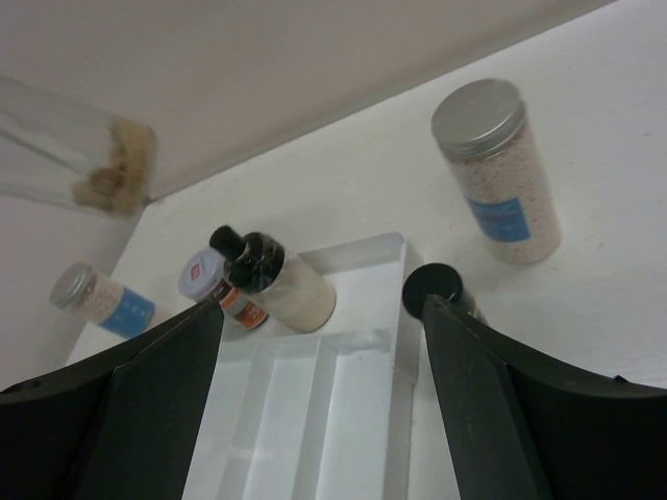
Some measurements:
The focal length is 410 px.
Measured in 3D, the distance from the blue label near (x=130, y=318) to the round silver cap near (x=480, y=117) is 48.2 cm.
A gripper closing on the bottle near (x=272, y=275) needs an opening of about 5.6 cm.
